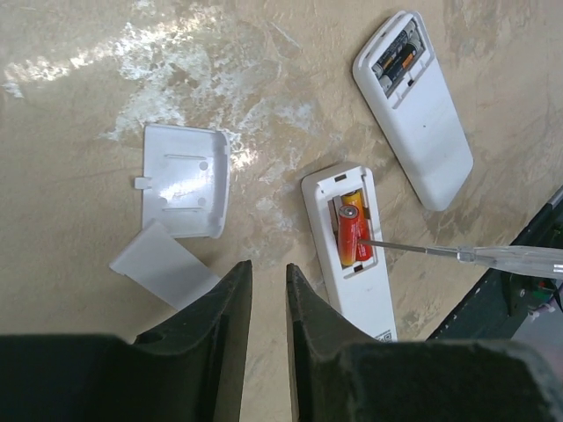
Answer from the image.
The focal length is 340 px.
How far is the screwdriver from me, looking through this camera in millimeters? No need to be exact.
Answer: 155
sideways offset the screwdriver vs gripper
(Unit: millimeters) No need to be exact.
Answer: right by 121
